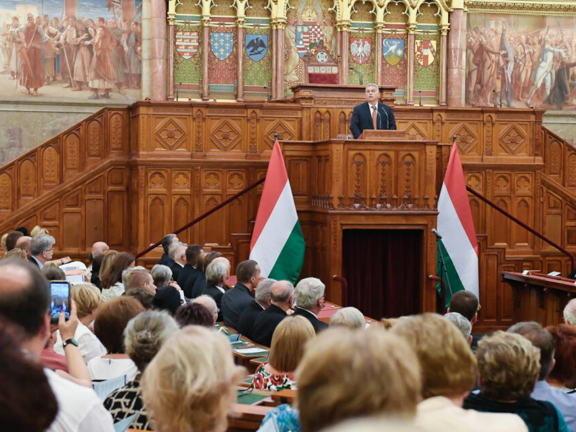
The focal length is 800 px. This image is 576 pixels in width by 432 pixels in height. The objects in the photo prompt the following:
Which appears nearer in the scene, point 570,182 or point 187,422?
point 187,422

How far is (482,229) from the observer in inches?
515

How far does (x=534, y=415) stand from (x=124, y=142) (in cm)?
1085

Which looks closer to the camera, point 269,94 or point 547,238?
point 547,238

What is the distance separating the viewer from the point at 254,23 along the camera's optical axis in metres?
16.7

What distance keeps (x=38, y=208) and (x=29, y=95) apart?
384 cm

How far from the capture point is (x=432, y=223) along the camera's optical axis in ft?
36.3

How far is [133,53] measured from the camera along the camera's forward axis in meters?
16.2

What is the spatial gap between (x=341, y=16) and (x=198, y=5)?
9.71 ft

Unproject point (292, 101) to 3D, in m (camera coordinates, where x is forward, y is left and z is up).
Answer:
(13.41, -0.08, 1.90)

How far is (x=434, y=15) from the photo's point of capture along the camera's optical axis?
17122 millimetres

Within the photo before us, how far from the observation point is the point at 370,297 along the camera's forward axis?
1123cm

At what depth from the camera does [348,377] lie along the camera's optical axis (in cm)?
175

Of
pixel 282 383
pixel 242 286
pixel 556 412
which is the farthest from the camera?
pixel 242 286

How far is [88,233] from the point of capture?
13039mm

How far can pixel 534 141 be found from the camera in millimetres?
13367

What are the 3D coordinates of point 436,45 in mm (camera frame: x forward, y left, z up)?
(17184, -3179, 3649)

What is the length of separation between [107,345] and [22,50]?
12.3 meters

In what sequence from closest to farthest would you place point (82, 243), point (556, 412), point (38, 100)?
point (556, 412)
point (82, 243)
point (38, 100)

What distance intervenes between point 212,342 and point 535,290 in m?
9.28

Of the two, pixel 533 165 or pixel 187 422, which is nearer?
pixel 187 422

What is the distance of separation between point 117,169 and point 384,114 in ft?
14.7

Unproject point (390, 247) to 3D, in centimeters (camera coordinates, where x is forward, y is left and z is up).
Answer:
(1117, -142, -44)
